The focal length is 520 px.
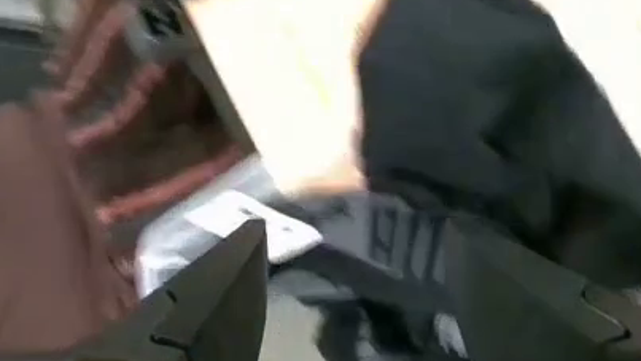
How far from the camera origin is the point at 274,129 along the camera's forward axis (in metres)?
0.416

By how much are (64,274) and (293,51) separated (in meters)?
0.510

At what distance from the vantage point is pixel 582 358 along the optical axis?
6.2 centimetres

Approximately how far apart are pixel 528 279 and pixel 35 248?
750 mm

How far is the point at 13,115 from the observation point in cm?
73.8

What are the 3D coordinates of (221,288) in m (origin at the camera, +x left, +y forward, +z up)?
(0.014, 0.072, -0.015)

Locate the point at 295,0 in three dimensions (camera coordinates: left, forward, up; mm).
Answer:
(19, 380, 136)

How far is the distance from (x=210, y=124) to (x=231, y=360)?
682 mm

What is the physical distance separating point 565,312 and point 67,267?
0.748m

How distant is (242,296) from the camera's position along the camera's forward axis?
8.0 centimetres

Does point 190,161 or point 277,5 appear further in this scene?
point 190,161

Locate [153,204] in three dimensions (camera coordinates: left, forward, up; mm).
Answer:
(221, 681, -31)

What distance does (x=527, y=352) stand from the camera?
7.4cm

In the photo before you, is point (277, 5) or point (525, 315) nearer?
point (525, 315)

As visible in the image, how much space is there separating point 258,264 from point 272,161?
336 millimetres

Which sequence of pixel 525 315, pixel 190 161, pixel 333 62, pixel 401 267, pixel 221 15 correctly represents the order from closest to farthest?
pixel 525 315
pixel 401 267
pixel 333 62
pixel 221 15
pixel 190 161

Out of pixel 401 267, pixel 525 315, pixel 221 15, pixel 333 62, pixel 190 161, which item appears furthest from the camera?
pixel 190 161

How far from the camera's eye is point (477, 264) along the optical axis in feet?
0.289

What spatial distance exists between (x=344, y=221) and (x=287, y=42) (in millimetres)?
218

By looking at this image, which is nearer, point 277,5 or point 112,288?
point 277,5

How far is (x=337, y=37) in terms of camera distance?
0.357m

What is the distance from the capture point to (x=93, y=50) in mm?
729

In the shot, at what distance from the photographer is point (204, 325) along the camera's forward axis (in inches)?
2.47
